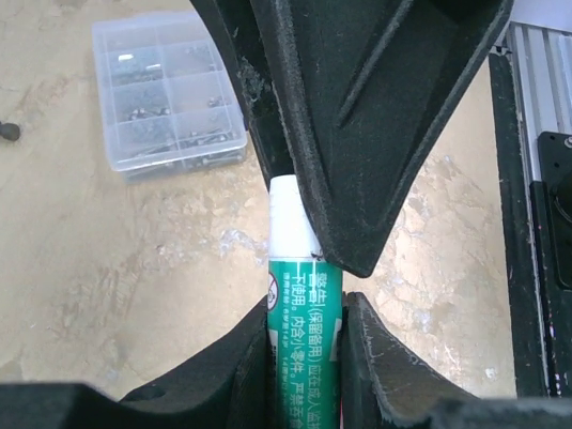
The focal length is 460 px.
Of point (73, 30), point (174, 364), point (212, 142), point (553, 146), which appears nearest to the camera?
point (174, 364)

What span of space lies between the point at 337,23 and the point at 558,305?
43.0 centimetres

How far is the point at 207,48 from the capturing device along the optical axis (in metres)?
0.534

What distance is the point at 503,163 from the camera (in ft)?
1.690

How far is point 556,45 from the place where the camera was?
23.78 inches

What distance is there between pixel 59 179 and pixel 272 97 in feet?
1.412

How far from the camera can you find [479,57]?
10.9cm

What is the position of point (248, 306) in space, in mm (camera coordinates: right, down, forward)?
(-33, 85, 431)

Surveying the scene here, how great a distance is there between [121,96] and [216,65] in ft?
0.344

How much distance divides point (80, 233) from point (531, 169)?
490 mm

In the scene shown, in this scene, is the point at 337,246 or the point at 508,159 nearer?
the point at 337,246

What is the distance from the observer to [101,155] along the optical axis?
51.3 cm

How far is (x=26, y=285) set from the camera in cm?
44.1

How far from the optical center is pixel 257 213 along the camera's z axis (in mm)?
479

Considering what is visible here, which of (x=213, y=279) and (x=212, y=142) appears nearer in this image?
(x=213, y=279)

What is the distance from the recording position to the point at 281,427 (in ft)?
0.227

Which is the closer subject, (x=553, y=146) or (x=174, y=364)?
(x=174, y=364)

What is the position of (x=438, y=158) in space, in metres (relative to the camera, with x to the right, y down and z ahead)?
(0.177, -0.064, 0.516)

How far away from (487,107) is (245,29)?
508 mm

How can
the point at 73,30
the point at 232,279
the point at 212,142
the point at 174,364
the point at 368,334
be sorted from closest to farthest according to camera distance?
the point at 368,334, the point at 174,364, the point at 232,279, the point at 212,142, the point at 73,30

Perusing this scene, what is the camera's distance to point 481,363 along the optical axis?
402 millimetres

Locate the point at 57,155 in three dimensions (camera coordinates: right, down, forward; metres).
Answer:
(-0.237, -0.061, 0.512)

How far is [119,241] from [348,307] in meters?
0.379
